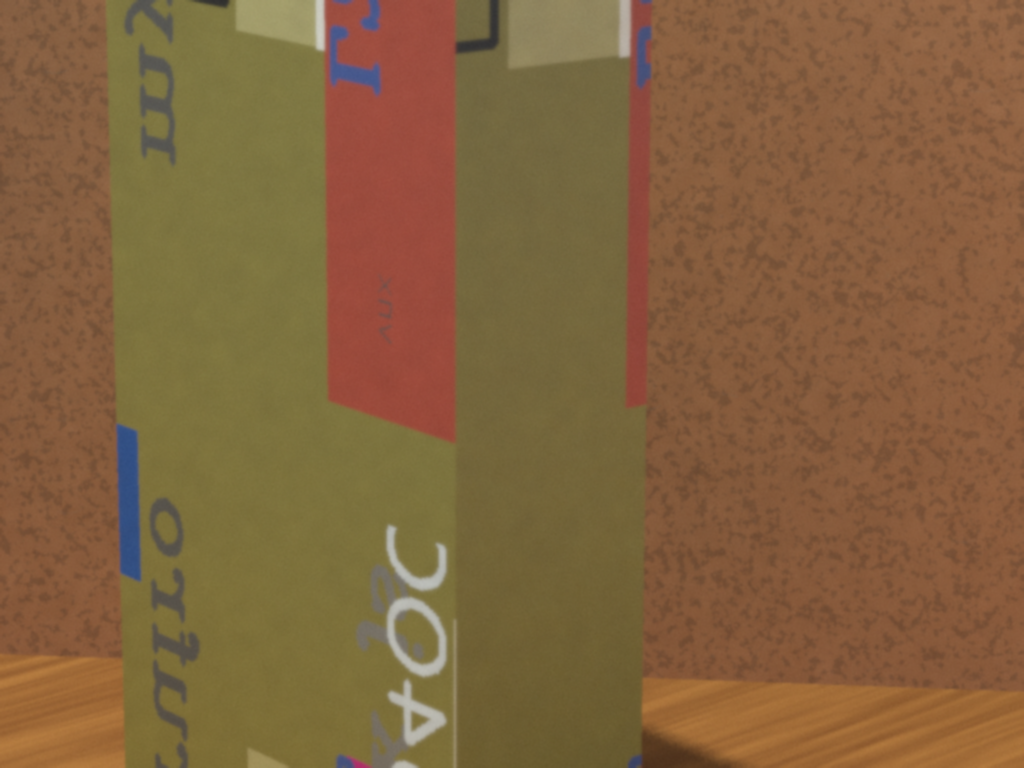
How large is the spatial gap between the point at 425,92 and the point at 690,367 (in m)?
0.138

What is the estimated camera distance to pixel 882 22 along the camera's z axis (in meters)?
0.594

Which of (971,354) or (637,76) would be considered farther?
(971,354)

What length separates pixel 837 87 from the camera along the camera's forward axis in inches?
23.52

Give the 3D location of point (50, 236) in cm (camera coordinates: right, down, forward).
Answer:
(-8.2, -2.6, 61.8)

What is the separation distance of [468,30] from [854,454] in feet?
0.527

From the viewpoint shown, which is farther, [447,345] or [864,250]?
[864,250]

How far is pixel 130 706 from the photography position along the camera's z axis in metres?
0.575

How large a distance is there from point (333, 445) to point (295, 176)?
1.59 inches

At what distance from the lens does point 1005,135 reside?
59.6cm

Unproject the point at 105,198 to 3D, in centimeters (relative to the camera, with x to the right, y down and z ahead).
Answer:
(-7.2, -3.3, 61.5)

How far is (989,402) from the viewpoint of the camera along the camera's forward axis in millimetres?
608

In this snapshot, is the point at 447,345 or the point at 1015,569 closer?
the point at 447,345

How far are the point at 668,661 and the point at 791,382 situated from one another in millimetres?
57

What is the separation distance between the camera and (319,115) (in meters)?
0.507

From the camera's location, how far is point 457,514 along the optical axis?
1.628 ft

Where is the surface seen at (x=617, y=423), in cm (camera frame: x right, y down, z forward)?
(1.6, 0.6, 51.2)

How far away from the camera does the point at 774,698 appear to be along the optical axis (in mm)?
617

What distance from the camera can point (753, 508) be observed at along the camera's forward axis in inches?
24.31

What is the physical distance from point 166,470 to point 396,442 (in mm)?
64

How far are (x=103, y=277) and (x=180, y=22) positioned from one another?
9.7 centimetres
